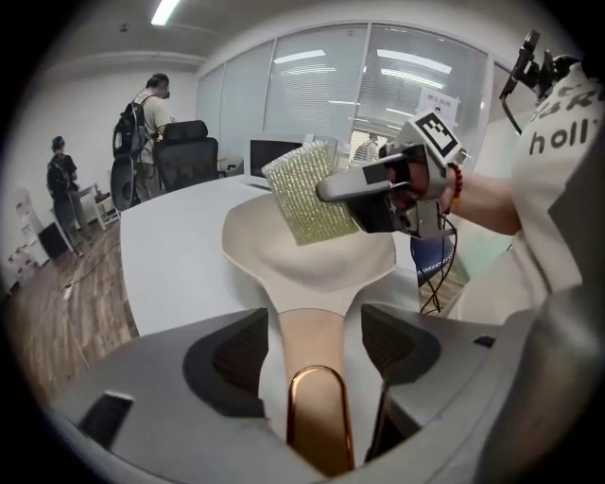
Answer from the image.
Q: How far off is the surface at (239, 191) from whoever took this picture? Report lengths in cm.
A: 58.7 centimetres
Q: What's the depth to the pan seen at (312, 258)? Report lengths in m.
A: 0.304 metres
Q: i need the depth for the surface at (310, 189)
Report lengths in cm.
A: 16.5 centimetres
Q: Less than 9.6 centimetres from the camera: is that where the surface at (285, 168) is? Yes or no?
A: no
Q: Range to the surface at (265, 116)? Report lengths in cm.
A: 140.3 centimetres
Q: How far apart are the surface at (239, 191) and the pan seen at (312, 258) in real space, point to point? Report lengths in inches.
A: 19.8 inches
